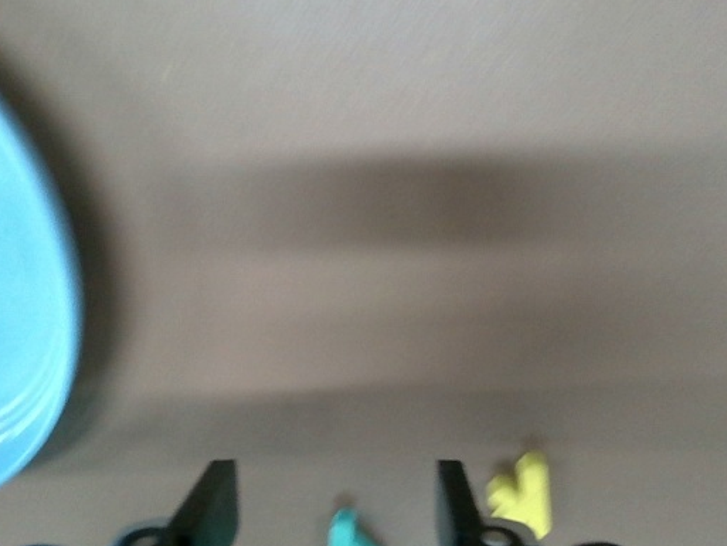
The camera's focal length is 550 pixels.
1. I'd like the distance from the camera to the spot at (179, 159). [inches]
7.1 in
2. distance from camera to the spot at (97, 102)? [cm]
17.7 cm
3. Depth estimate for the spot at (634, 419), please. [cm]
19.5 cm
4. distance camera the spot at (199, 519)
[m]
0.125 m
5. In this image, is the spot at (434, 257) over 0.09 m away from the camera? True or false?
true
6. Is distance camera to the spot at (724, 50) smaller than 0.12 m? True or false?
false
